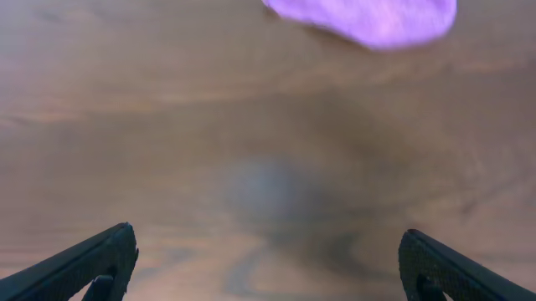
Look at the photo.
**The purple cloth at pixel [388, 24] — how far ahead of the fingertips along the approach axis, in centimetres? Format: JSON**
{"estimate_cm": 34.2}

**Is the purple cloth to the gripper's left or to its right? Format: JSON**
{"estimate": "right"}

**Need the vertical delta between the gripper's pointing axis and the purple cloth in tool coordinates. Use centimetres. Format: JSON Positive means up.**
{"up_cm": 7.3}

